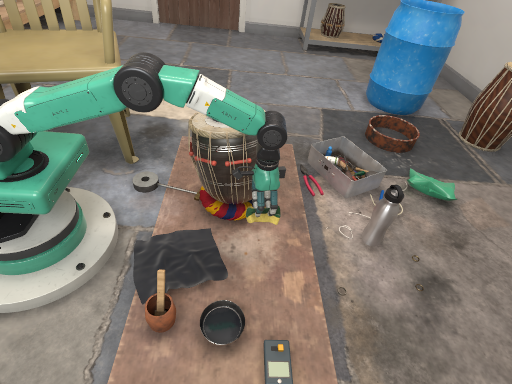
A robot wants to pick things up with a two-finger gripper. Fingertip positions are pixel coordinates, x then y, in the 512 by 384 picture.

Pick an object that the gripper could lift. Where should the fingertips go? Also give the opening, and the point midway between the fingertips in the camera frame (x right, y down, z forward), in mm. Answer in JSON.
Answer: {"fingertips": [[141, 309], [175, 298]], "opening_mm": 90, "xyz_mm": [-259, 299, 824]}

